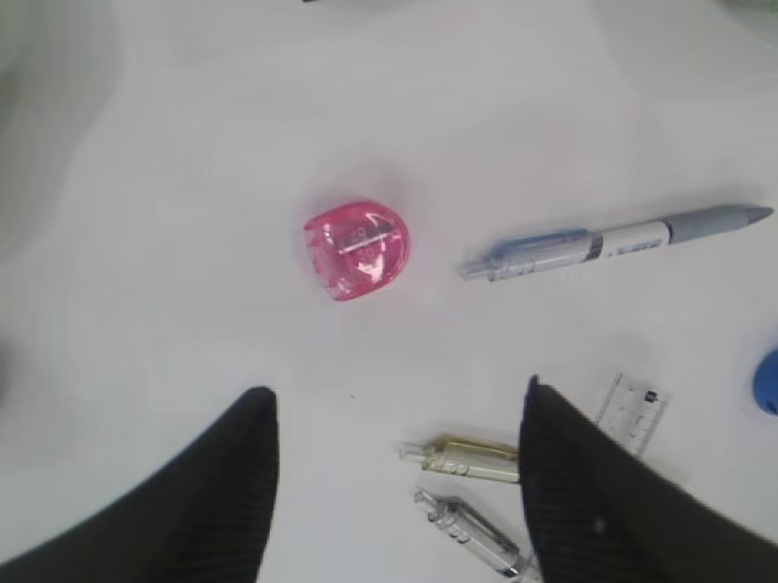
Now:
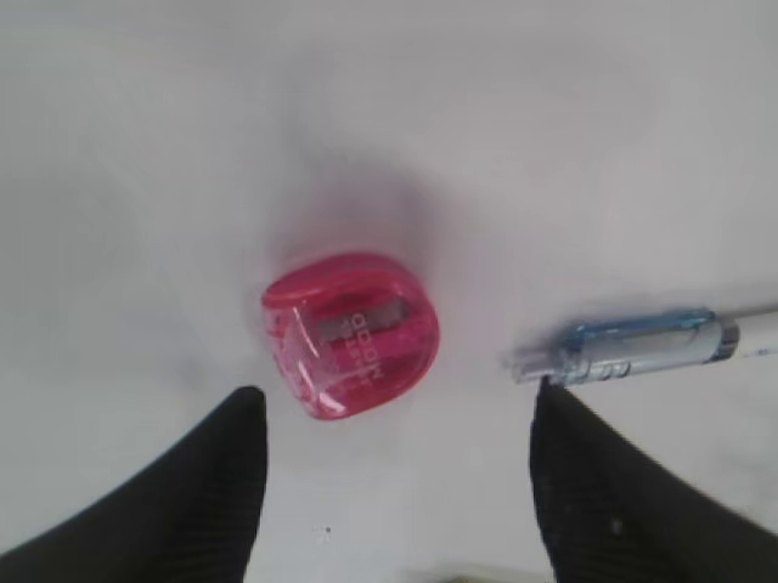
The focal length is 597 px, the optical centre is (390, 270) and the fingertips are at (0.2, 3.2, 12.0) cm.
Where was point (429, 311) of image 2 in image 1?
[403, 228]
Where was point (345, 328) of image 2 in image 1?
[353, 236]
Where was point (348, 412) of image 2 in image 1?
[356, 294]
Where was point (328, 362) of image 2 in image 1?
[342, 261]
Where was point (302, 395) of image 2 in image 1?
[326, 284]
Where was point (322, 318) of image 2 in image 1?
[338, 233]
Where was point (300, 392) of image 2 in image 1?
[325, 283]
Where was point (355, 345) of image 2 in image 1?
[359, 248]
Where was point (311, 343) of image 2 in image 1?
[332, 249]
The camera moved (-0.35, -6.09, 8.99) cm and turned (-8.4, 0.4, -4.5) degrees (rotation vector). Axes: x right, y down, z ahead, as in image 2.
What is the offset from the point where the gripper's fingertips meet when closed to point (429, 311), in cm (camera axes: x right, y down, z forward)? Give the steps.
In image 1: (403, 228)
Lens distortion: small
With the camera's turn undone = (403, 228) rotated by (8.4, -0.4, 4.5) degrees = (406, 140)
Shift in y = 140 - 311 = -171 px
Pixels from centre = 140 - 270 = -130 px
Depth = (focal length * move down - pixels from centre * move ahead) / shift = (597 * (-6.09) - (-130) * 8.99) / (-171) = (-3635.73 - (-1168.7)) / (-171) = -2467.03 / (-171) = 14.4 cm
Right of the camera = (x - centre x) * depth / focal length = (429 - 390) * 14.4 / 597 = 0.9 cm
Down from the camera = (y - centre y) * depth / focal length = (311 - 270) * 14.4 / 597 = 1.0 cm
Offset = (right, down, depth) - fingertips = (0.9, 1.0, 14.4) - (0.2, 3.2, 12.0) = (0.7, -2.2, 2.4) cm
Between the fingers? no
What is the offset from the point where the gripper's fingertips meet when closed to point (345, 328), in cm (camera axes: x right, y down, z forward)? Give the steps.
In image 1: (353, 236)
Lens distortion: small
With the camera's turn undone = (353, 236) rotated by (8.4, -0.4, 4.5) degrees = (354, 144)
Shift in y = 144 - 328 = -184 px
Pixels from centre = 144 - 270 = -126 px
Depth = (focal length * move down - pixels from centre * move ahead) / shift = (597 * (-6.09) - (-126) * 8.99) / (-184) = (-3635.73 - (-1132.74)) / (-184) = -2502.99 / (-184) = 13.6 cm
Right of the camera = (x - centre x) * depth / focal length = (345 - 390) * 13.6 / 597 = -1.0 cm
Down from the camera = (y - centre y) * depth / focal length = (328 - 270) * 13.6 / 597 = 1.3 cm
Offset = (right, down, depth) - fingertips = (-1.0, 1.3, 13.6) - (0.2, 3.2, 12.0) = (-1.2, -1.9, 1.6) cm
Between the fingers? no
